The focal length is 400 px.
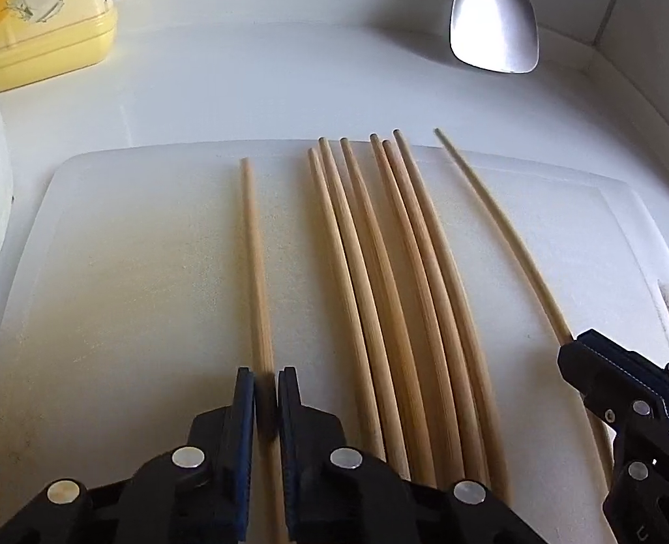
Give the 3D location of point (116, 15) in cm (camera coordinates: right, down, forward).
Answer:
(-16.4, -21.0, 23.7)

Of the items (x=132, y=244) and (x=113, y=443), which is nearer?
(x=113, y=443)

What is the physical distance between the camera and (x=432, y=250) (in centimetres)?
16.3

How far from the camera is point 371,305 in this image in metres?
0.14

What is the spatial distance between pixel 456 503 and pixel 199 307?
10.9cm

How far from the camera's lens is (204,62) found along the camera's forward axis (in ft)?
0.84

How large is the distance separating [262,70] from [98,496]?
10.65 inches

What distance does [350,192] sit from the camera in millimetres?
178

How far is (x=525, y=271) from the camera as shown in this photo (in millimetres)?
173

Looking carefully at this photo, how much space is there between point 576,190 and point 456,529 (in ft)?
0.76

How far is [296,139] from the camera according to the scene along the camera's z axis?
7.79 inches

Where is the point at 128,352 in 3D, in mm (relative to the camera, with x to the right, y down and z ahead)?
(-72, 29, 125)

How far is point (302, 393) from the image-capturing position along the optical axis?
12.8 centimetres

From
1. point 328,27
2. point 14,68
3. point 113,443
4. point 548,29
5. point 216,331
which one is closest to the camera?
point 113,443

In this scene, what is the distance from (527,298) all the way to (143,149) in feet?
0.65

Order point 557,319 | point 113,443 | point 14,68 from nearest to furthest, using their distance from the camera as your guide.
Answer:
point 113,443 → point 557,319 → point 14,68

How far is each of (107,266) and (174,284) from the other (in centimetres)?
3.1

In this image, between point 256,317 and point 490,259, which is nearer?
point 256,317

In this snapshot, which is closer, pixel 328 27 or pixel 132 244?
pixel 132 244

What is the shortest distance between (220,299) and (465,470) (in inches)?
4.20

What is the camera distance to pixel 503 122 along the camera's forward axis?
266 millimetres

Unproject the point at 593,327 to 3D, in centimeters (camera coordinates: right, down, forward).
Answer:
(12.7, 2.5, 16.4)

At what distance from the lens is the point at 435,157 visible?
0.677 feet
